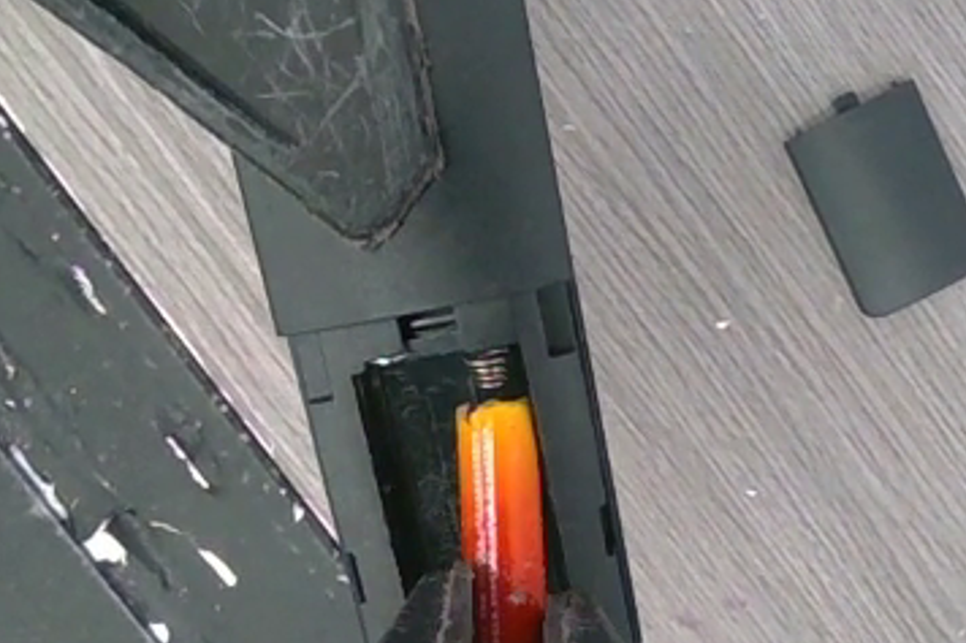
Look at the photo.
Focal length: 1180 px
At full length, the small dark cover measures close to 0.060 meters.
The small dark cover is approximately 0.038 meters in width.
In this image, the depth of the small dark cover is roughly 0.321 meters.
